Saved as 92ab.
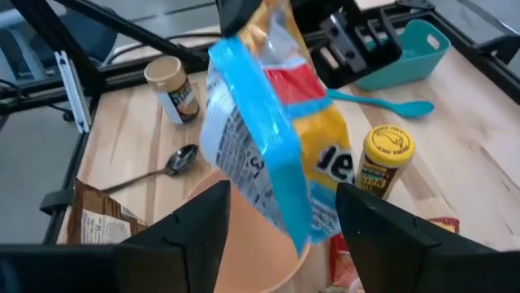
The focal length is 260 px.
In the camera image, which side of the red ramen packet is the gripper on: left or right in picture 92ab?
Left
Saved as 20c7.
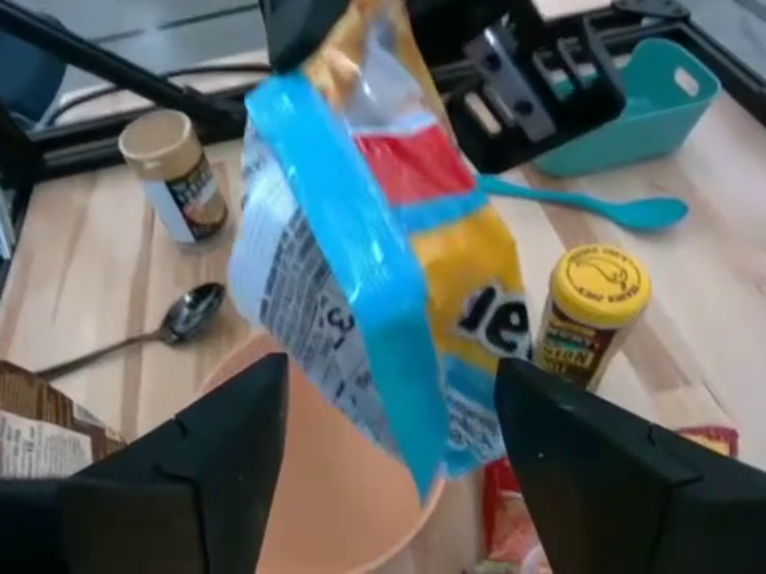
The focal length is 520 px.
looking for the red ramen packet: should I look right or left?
Right
